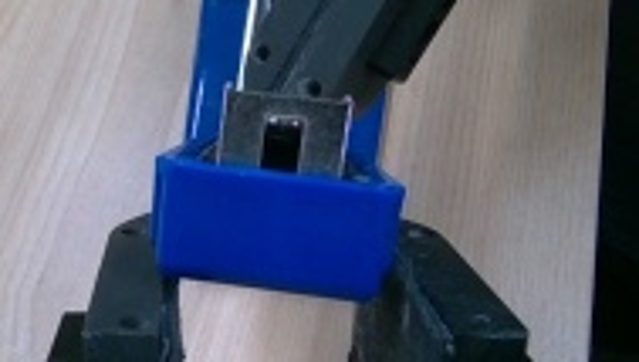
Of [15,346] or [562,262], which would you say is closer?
[15,346]

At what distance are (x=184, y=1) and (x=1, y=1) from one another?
5.8cm

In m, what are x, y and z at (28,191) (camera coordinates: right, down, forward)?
(-0.081, 0.002, 0.196)

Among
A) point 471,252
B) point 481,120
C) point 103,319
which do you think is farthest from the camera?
point 481,120

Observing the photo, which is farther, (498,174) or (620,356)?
(620,356)

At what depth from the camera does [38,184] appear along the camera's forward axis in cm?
19.7

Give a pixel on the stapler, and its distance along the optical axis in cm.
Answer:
(278,214), 8.0 cm

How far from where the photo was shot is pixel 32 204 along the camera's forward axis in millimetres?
194

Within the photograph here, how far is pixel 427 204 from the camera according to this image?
0.205 metres

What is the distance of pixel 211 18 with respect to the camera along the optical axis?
212 millimetres

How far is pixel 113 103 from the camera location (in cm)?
21.2

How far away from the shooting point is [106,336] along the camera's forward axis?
0.232 feet

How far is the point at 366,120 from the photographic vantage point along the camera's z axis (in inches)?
7.94

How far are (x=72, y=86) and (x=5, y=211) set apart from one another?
45 mm

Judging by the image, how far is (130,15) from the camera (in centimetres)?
22.9

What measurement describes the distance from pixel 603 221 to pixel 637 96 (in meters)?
0.051

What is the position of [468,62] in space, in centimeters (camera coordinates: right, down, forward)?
(4.2, -3.4, 23.1)

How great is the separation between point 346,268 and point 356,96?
0.039m
